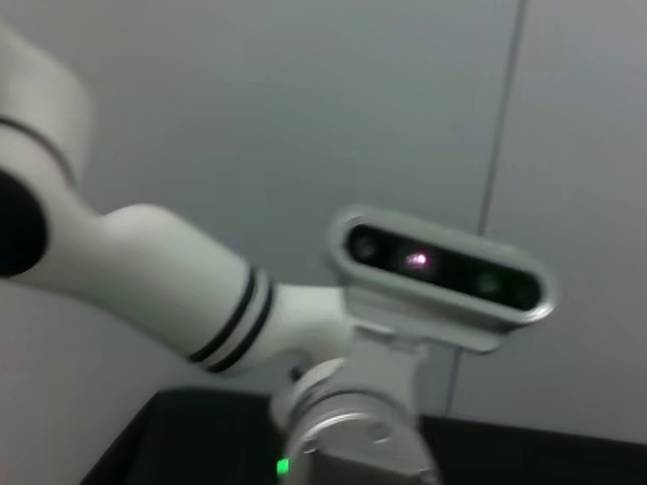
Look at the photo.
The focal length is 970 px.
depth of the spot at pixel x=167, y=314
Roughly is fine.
Close to 447 millimetres.
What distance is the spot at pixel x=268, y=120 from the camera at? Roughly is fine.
I'd say 743 millimetres.
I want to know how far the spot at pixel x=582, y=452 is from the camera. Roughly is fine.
That's 836 millimetres.
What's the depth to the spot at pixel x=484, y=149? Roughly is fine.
The camera is 732 millimetres from the spot at pixel x=484, y=149.
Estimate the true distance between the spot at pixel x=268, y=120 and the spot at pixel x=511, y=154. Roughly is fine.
About 188 millimetres apart.
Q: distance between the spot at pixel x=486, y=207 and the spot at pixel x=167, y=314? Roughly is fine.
It's about 371 millimetres.
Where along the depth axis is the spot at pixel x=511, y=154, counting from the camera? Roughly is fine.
Roughly 731 millimetres from the viewpoint.
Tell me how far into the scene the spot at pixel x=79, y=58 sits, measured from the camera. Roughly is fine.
737 millimetres.
